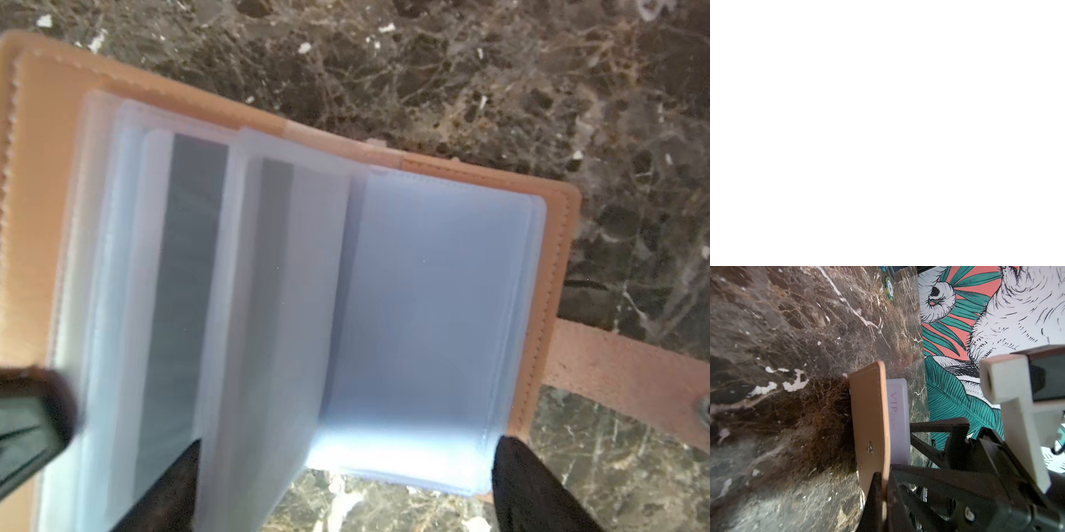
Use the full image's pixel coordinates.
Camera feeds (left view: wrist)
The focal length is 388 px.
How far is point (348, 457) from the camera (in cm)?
13.7
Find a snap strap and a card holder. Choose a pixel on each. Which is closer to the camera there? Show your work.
Snap strap: at (673, 394), depth: about 12.6 cm
Card holder: at (44, 149), depth: about 8.8 cm
Comparison: 8.8 < 12.6
Closer to the camera: card holder
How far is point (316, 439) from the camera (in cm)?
13.5
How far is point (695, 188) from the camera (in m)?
0.124
